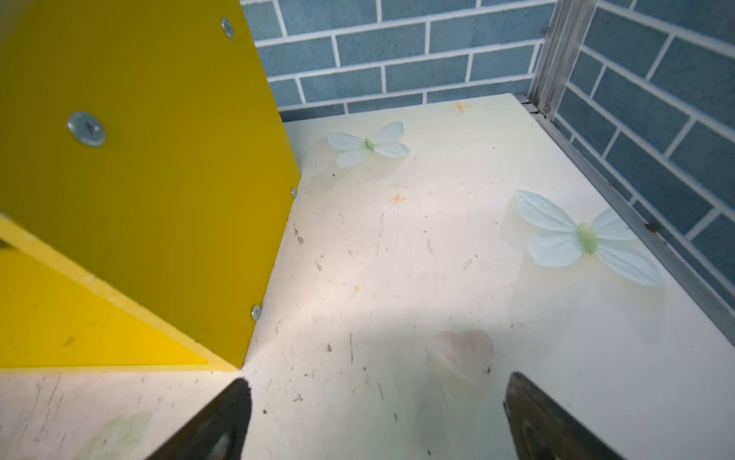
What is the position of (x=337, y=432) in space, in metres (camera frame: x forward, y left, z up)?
(0.146, 0.021, -0.101)

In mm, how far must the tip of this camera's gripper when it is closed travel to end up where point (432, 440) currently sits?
75

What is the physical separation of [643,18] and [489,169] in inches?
7.99

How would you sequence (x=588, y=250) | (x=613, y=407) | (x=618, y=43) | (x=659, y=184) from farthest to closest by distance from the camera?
1. (x=618, y=43)
2. (x=659, y=184)
3. (x=588, y=250)
4. (x=613, y=407)

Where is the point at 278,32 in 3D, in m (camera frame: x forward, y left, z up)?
(0.343, 0.126, 0.258)

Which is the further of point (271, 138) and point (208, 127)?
point (271, 138)

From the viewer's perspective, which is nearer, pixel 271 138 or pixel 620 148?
pixel 271 138

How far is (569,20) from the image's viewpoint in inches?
13.11

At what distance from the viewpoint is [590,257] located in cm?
20.0

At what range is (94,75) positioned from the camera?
0.311 ft

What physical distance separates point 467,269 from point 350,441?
134mm

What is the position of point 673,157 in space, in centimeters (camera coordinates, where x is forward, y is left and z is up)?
(24.9, -28.8, 7.6)

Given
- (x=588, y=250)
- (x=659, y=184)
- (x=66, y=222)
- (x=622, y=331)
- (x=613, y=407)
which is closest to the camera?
(x=66, y=222)

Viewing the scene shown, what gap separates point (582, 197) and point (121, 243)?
32.6cm

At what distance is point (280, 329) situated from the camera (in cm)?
18.6

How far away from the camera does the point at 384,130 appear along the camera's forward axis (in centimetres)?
35.1

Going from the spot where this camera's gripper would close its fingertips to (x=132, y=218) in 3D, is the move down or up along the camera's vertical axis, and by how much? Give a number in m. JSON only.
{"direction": "up", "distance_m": 0.059}

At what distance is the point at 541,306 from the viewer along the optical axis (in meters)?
0.179

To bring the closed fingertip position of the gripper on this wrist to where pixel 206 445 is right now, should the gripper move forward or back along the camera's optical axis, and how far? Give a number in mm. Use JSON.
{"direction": "back", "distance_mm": 26}

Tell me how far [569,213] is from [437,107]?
0.752 ft

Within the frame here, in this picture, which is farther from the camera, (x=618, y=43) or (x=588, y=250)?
(x=618, y=43)

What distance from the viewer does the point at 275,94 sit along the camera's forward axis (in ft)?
1.304

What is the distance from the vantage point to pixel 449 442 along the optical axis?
0.138m

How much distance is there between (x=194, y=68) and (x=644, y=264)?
0.321 meters

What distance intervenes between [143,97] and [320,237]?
14.8 centimetres

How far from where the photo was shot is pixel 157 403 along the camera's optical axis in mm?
166

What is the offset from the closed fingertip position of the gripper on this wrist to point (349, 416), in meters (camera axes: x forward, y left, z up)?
(0.056, 0.013, -0.045)
